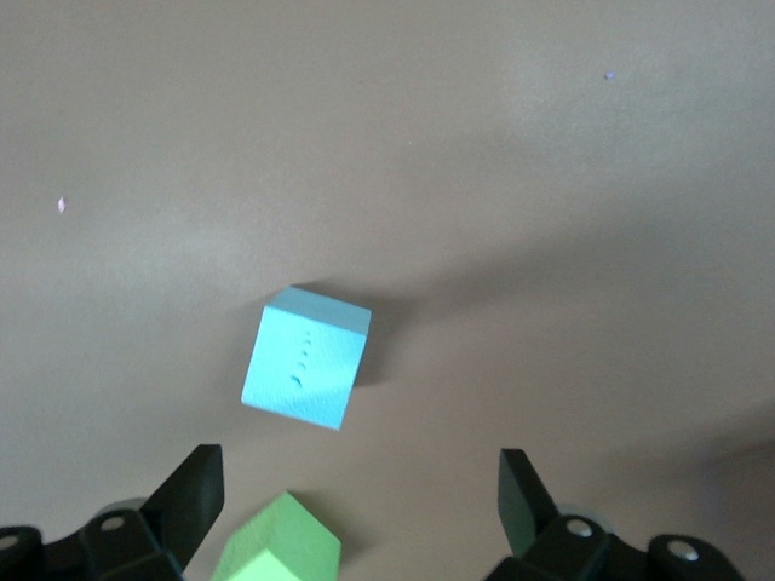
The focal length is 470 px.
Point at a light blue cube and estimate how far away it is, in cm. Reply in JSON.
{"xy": [305, 360], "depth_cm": 26.4}
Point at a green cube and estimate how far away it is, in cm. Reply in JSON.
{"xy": [282, 551], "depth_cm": 30.0}
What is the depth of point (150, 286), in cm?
31.7
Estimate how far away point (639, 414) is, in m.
0.34
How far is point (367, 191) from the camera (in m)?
0.31
